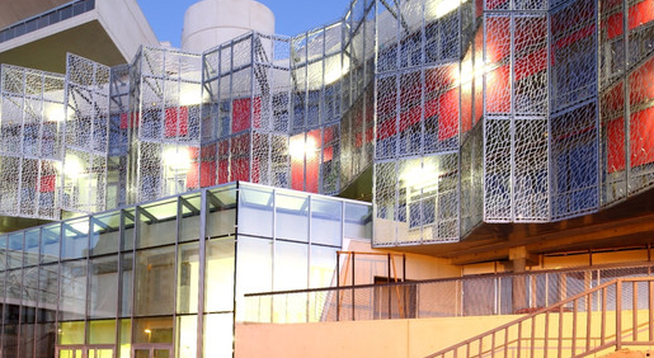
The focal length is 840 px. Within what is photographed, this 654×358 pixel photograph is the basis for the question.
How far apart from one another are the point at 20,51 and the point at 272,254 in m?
38.7

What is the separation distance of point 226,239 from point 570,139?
411 inches

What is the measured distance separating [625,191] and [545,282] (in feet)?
14.4

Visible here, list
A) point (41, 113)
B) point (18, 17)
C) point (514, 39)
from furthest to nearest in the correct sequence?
point (18, 17) > point (41, 113) > point (514, 39)

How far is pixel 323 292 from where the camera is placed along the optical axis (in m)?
23.0

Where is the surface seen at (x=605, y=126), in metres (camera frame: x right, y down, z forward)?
(7.08, -1.35, 21.48)

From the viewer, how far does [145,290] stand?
28.0 m

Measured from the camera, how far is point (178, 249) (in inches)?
1062

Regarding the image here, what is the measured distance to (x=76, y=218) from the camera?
1258 inches

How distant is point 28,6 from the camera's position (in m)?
58.7

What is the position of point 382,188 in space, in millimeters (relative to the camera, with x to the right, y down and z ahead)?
(1925, 326, 28984)

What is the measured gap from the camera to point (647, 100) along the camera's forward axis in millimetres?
19575

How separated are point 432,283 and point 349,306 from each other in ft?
8.98

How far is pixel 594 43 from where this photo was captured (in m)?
22.3

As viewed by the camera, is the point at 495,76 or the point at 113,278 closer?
the point at 495,76

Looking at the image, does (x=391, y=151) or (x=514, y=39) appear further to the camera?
(x=391, y=151)

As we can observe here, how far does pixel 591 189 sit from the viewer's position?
2204cm

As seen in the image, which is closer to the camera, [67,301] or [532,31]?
[532,31]

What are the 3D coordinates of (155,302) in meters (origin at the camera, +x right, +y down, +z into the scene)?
(-5.64, 4.07, 27.50)

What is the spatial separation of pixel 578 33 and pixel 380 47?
9.26 meters

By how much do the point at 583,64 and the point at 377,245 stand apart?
9.34m

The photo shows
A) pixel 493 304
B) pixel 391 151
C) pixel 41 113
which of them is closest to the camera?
pixel 493 304

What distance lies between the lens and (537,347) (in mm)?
13343
